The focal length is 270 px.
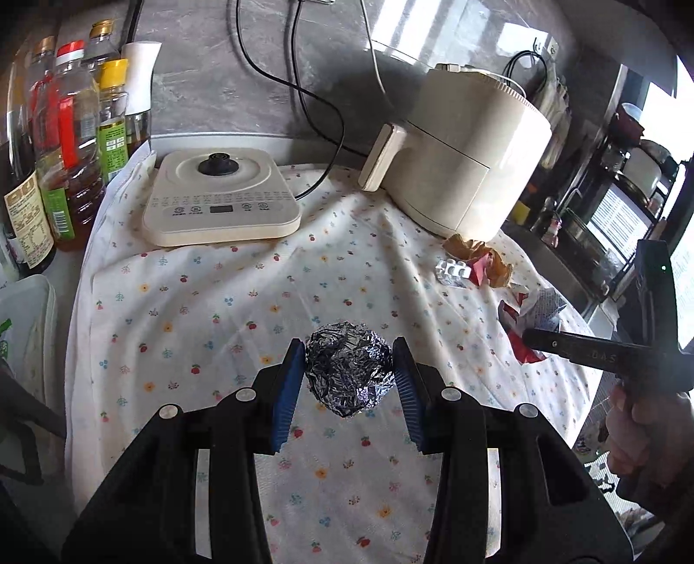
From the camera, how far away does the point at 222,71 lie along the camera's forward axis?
0.275 metres

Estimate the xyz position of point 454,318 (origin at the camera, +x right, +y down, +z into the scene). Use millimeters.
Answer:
(117, 43, 270)

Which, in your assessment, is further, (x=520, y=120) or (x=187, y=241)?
(x=520, y=120)

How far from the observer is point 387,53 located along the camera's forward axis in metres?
0.346

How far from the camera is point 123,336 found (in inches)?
5.62

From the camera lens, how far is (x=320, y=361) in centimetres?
11.0

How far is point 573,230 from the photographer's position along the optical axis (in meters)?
0.588

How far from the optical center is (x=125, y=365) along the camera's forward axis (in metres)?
0.130

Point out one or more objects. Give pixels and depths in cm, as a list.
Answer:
- flowered cloth [195,313]: 18.2 cm
- flat cream cooker [221,202]: 25.2 cm
- crumpled foil ball [349,373]: 10.5 cm

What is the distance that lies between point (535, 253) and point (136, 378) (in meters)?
0.899

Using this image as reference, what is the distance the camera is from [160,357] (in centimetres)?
14.8

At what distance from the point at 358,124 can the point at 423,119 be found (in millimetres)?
153

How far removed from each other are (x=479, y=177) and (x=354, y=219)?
0.184m

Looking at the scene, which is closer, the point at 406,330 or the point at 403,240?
the point at 406,330

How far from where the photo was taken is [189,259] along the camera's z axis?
0.688ft

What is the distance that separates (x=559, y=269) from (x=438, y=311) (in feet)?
2.078

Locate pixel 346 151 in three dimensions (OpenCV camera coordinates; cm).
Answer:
(0.1, -23.4, 45.4)

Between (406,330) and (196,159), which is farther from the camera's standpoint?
(196,159)
